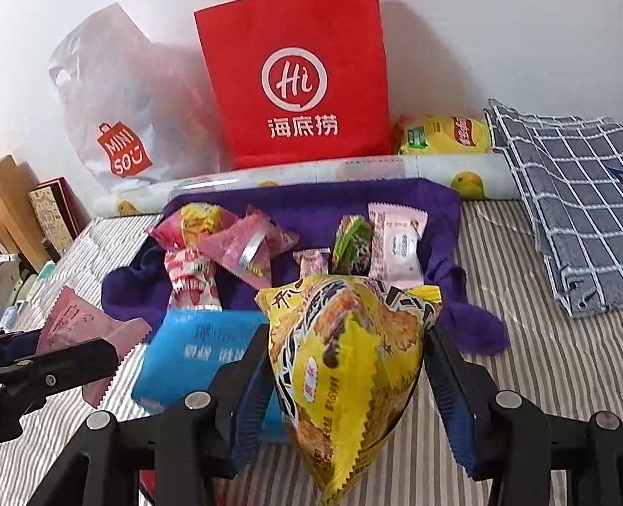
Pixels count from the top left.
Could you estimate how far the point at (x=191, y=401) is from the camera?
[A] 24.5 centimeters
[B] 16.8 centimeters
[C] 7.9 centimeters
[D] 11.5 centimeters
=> C
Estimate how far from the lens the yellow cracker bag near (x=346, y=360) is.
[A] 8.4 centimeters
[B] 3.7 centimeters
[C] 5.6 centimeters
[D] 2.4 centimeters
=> A
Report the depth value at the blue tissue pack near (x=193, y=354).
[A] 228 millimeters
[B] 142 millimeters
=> A
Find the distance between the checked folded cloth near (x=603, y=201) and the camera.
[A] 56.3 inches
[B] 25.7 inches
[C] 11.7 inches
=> C
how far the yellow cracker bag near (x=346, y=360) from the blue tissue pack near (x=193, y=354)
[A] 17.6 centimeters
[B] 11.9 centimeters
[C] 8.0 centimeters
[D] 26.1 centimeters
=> A
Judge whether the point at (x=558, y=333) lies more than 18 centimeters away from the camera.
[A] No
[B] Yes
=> B
